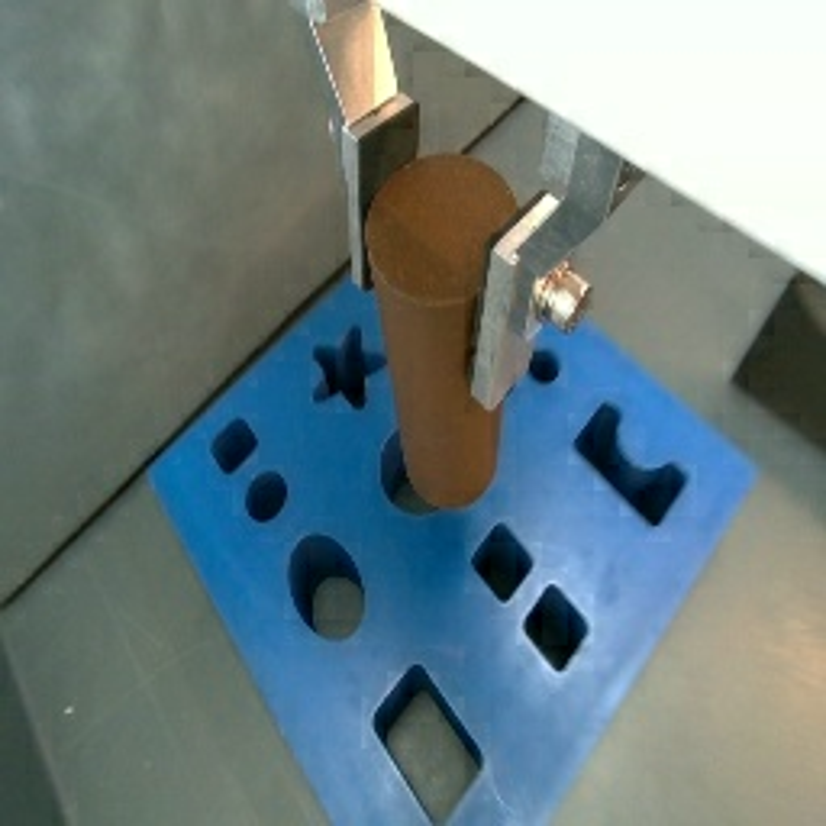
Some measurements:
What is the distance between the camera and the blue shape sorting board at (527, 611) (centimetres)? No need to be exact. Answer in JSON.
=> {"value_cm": 23}
